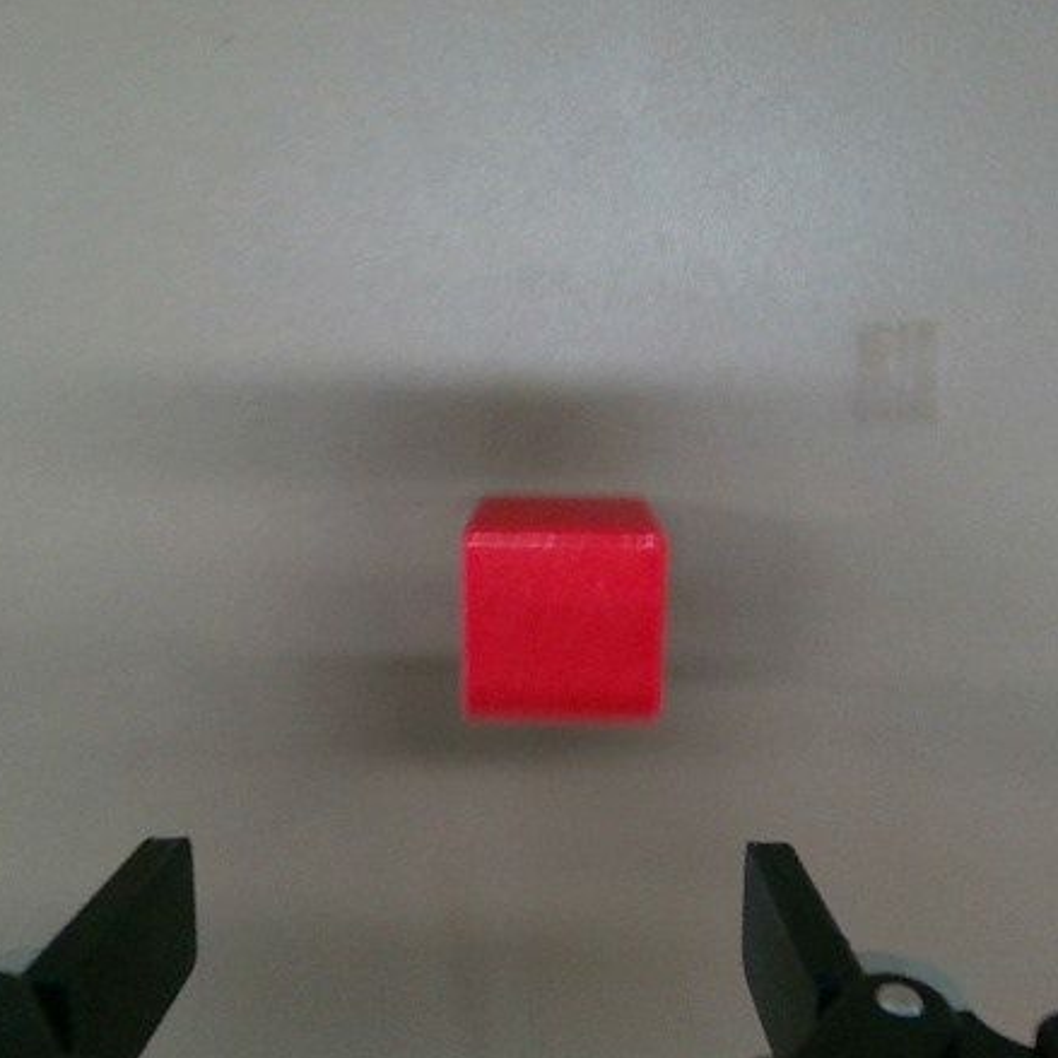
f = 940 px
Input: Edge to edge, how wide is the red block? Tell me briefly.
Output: The red block measures 4.7 cm across.
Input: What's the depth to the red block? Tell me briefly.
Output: The red block is at a depth of 21.7 cm.
